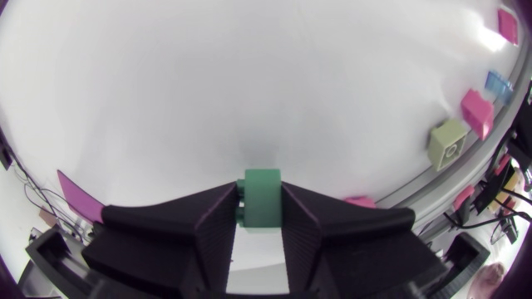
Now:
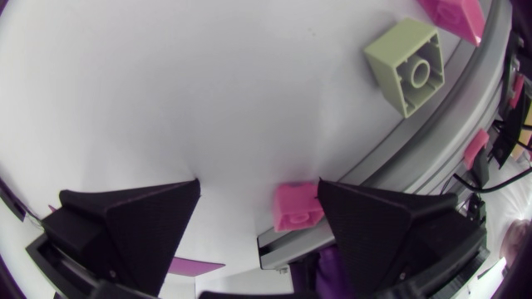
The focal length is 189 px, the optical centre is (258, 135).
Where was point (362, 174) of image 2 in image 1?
[392, 201]
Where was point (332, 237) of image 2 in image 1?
hidden
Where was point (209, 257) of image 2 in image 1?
hidden
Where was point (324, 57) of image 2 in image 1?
[412, 129]
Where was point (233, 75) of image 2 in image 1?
[373, 125]
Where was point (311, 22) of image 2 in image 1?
[417, 110]
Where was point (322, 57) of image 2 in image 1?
[411, 128]
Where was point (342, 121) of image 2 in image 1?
[399, 165]
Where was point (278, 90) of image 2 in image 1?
[385, 141]
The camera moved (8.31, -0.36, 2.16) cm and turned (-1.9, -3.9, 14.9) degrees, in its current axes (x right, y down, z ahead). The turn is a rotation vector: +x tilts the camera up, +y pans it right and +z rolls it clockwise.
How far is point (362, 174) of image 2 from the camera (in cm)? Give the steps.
Match in image 1: (392, 201)
Lens distortion: too large to triangulate
Estimated depth ~ 11.5 cm
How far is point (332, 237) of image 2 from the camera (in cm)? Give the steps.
Match in image 1: hidden, so can't triangulate
Estimated depth ~ 11.6 cm
